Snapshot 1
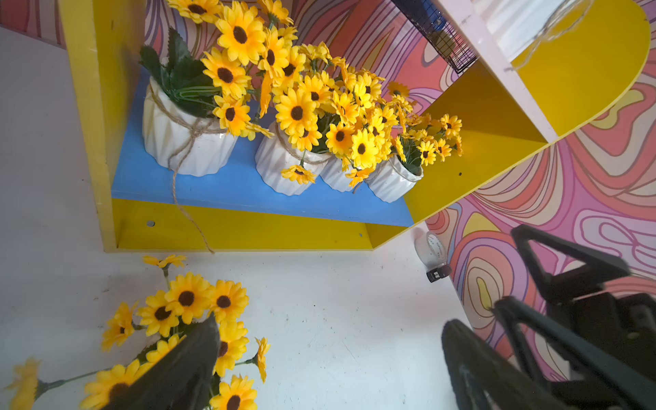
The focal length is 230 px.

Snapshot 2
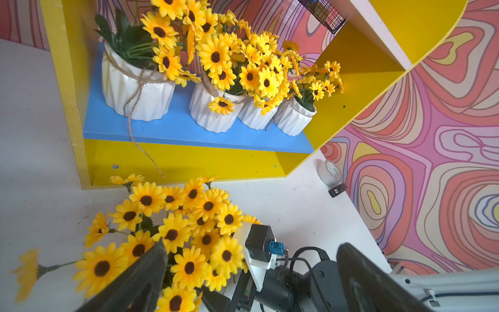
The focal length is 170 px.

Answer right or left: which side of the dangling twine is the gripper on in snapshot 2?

right

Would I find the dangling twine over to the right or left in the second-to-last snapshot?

right

